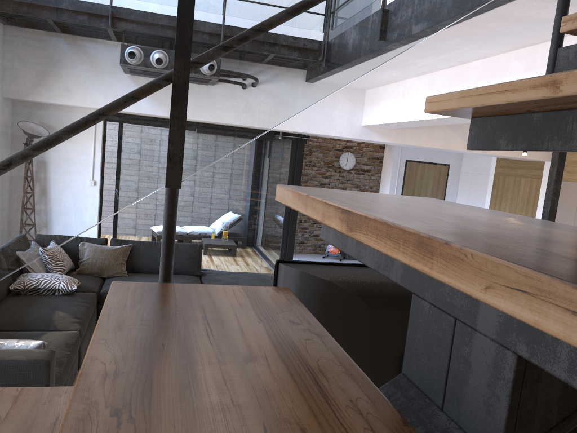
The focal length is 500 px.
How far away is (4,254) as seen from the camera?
842 mm

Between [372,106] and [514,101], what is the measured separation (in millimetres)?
5645

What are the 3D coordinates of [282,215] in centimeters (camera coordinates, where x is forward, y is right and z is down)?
(696, -9, -12)

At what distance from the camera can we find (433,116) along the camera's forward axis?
4748 mm

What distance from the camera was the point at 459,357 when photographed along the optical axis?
0.47 meters

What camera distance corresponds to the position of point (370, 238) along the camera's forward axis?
48 cm

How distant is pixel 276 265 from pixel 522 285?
2.30 ft

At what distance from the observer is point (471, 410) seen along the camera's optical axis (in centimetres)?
45

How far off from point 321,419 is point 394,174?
389 inches

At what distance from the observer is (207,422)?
0.43 metres

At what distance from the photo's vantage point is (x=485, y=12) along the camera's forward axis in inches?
114

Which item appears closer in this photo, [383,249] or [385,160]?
[383,249]

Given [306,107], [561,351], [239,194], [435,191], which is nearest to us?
[561,351]

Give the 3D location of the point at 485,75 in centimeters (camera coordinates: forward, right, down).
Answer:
(401, 158, -119)

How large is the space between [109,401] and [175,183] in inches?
19.6

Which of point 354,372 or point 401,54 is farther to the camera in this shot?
point 401,54

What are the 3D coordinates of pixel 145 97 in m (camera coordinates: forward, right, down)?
(0.86, -0.25, -0.22)

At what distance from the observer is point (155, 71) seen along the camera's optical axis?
856 mm

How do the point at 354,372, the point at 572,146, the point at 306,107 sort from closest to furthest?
the point at 354,372, the point at 572,146, the point at 306,107

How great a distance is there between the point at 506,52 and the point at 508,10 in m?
1.03

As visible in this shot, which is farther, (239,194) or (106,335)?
(239,194)

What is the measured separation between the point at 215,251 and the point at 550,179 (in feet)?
14.1

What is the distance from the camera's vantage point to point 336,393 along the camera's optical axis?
0.51 metres
